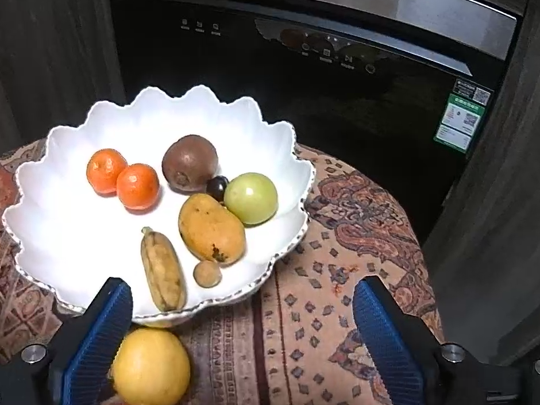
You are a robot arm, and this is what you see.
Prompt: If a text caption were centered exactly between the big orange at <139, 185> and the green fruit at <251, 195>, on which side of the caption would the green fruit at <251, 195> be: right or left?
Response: Right

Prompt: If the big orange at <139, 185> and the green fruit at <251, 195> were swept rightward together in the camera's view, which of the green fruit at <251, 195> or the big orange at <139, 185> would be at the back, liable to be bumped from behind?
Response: The big orange

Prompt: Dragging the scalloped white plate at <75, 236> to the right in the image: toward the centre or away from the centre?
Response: Toward the centre

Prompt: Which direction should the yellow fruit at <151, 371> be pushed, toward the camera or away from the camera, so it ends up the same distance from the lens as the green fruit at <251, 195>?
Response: Away from the camera

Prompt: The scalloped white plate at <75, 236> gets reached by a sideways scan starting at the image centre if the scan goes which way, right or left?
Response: Left

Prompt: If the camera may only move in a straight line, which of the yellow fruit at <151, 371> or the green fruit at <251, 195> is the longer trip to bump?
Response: The green fruit

